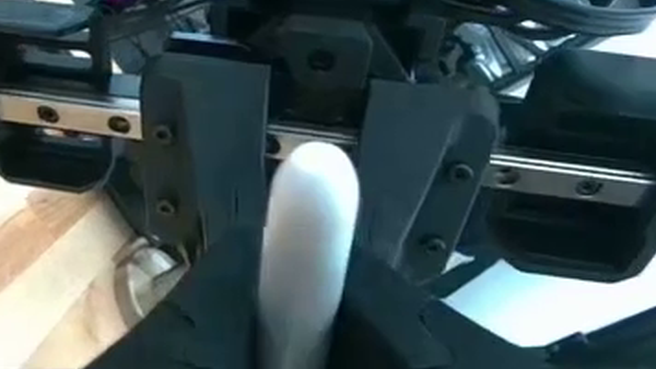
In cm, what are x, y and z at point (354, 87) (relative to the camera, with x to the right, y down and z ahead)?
(0.6, -2.3, 14.2)

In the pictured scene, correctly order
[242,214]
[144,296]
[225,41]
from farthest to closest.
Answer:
[144,296] → [225,41] → [242,214]

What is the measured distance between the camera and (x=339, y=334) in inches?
3.29

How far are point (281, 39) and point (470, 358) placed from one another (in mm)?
95

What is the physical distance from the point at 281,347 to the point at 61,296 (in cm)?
40.2

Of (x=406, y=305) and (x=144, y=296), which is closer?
(x=406, y=305)

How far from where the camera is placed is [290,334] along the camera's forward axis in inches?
3.19

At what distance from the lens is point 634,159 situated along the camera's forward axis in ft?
0.527

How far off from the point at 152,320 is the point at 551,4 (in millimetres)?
125

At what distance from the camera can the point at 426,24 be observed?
0.510ft

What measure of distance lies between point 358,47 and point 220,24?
39mm

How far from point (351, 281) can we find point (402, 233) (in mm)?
51

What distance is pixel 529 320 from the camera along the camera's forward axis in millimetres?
3331

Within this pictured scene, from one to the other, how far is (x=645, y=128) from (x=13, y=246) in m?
0.400

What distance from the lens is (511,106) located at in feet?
0.534

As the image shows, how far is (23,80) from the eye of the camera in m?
0.152

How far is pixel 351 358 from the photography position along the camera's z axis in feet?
0.265

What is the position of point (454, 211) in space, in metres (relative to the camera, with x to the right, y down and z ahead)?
(0.030, 0.006, 0.151)

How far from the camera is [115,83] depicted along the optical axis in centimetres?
15.2

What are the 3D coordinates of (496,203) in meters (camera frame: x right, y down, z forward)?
(0.046, 0.005, 0.178)

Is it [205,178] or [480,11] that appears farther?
[480,11]

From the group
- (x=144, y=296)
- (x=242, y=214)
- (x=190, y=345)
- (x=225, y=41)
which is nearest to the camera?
(x=190, y=345)

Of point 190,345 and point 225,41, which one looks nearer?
point 190,345
